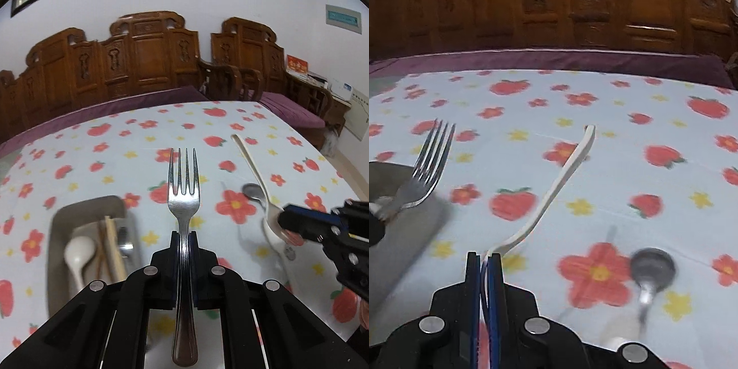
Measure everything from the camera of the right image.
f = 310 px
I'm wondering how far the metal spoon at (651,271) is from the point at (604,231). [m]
It's about 0.07 m.

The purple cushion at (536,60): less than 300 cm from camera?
Yes

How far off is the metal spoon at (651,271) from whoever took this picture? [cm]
Around 25 cm.

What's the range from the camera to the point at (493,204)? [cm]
The camera is 33 cm from the point at (493,204).

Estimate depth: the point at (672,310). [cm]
22 cm, roughly.

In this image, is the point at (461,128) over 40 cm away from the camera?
Yes

